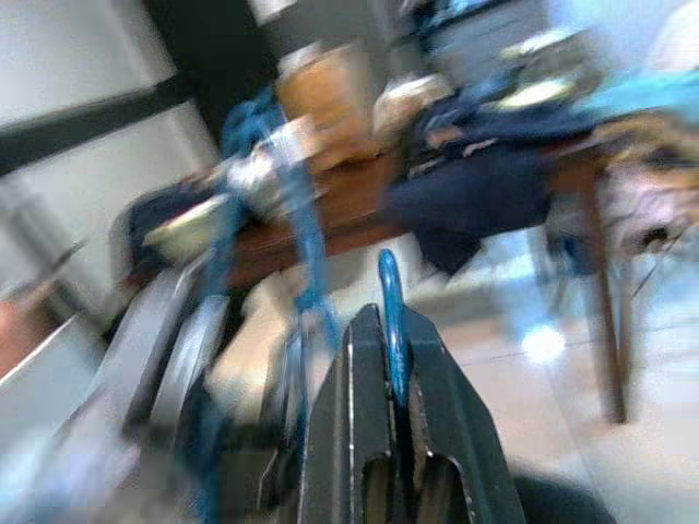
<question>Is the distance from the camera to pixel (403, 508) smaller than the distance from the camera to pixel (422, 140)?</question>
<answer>Yes</answer>
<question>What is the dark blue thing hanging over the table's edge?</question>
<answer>A piece of cloth</answer>
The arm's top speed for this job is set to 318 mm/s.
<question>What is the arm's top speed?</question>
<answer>The arm's top speed is 318 mm/s.</answer>
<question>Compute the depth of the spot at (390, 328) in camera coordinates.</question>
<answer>Approximately 8.8 centimeters.</answer>
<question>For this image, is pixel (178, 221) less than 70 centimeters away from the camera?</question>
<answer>No</answer>
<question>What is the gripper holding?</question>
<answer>A thin blue cord-like item</answer>
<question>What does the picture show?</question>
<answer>A blurry, tilted view of a dark gripper with a thin blue item between its jaws, in a room with a cluttered wooden table and a shiny tiled floor.</answer>
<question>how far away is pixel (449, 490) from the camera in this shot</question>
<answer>Close to 6.5 centimeters.</answer>
